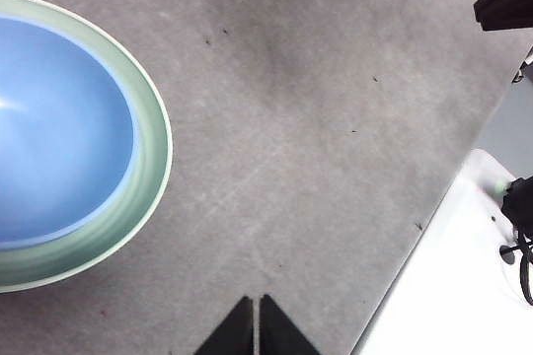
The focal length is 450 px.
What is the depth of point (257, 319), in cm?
31.3
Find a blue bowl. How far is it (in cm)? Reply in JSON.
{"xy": [36, 124], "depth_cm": 28.5}
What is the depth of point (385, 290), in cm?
36.9
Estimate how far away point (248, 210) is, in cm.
34.3
